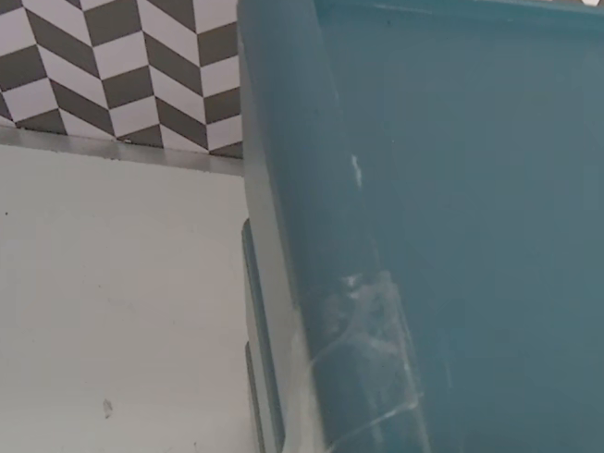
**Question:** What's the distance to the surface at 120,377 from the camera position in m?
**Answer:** It's 0.338 meters away.

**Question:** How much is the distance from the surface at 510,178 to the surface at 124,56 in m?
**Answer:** I get 0.295 meters.

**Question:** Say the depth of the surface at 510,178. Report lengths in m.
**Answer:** Looks like 0.133 meters.

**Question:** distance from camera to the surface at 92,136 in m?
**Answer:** 0.430 meters, roughly.

